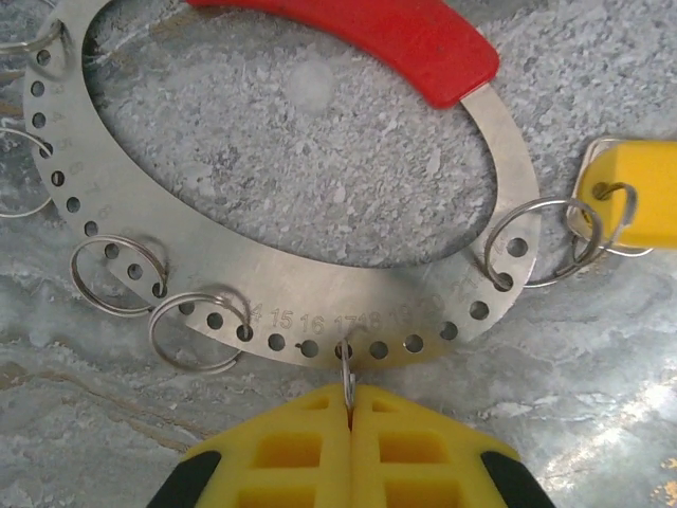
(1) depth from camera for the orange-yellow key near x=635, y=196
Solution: 3.3 in.
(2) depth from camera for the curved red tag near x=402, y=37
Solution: 3.6 in.
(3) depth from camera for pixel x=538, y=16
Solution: 3.5 in.
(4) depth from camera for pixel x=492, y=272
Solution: 3.7 in.
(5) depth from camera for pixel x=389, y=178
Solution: 3.8 in.
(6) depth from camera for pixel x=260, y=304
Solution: 4.0 in.
